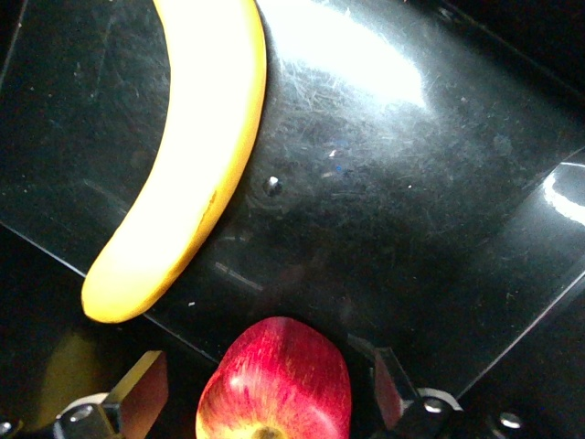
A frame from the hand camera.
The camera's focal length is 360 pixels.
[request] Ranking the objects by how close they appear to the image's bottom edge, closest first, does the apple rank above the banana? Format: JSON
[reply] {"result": "yes"}
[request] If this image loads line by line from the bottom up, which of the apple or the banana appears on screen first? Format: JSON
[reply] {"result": "the apple"}
